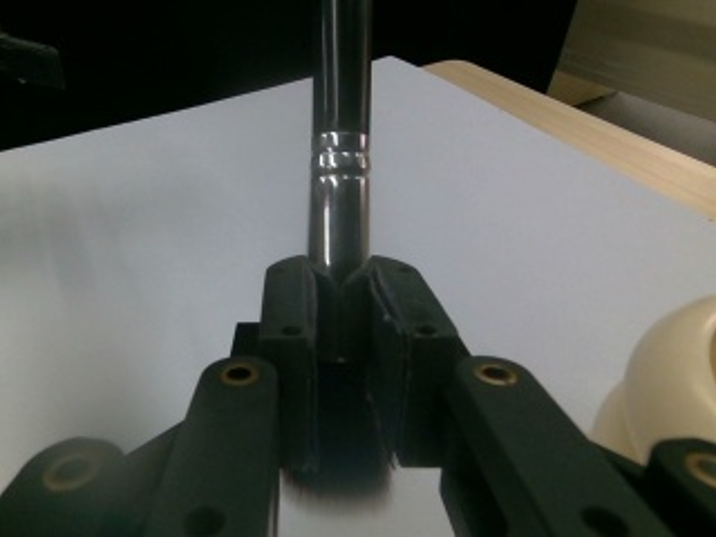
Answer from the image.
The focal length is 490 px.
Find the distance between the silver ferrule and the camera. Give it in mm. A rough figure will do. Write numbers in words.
Eighty millimetres.
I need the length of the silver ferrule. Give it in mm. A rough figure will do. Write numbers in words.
Twenty-four millimetres.
